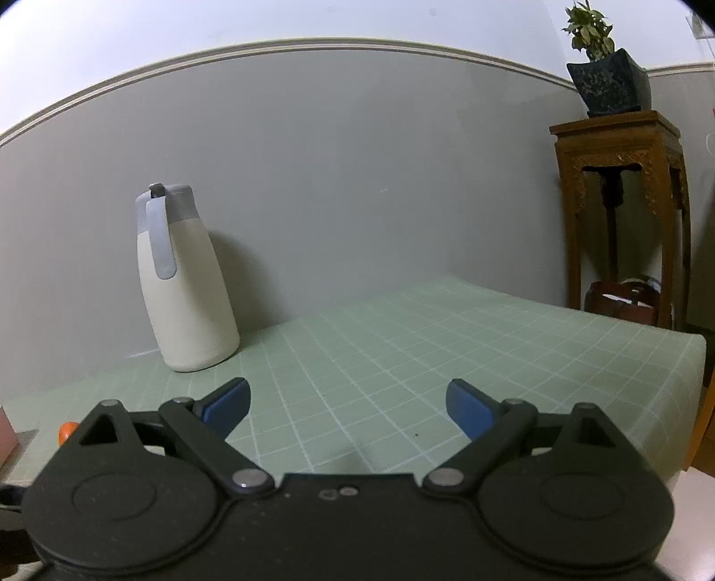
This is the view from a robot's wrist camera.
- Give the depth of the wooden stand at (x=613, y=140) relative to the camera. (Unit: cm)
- 50.1 centimeters.
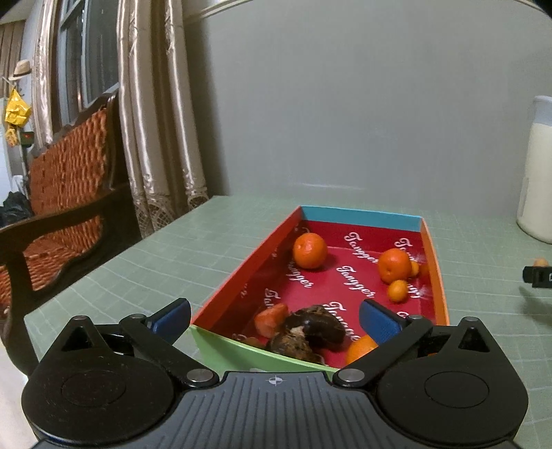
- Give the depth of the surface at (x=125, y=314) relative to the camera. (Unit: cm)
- 25.9 centimeters.
